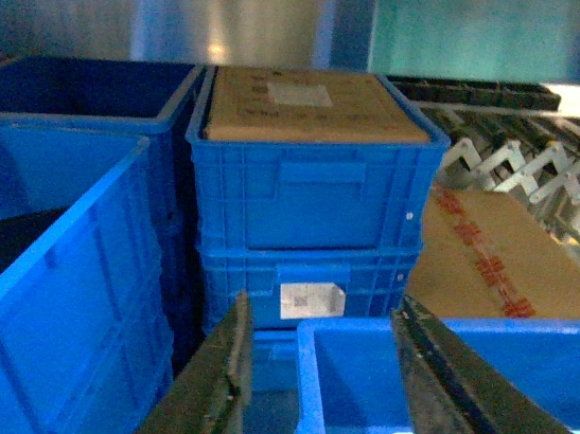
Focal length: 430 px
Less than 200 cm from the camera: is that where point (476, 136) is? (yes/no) yes
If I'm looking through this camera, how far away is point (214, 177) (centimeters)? 51.4 cm
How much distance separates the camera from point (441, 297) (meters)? 0.726 m
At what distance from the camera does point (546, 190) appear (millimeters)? 1081 mm
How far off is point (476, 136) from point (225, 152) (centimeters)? 79.0 cm
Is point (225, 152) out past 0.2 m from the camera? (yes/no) yes
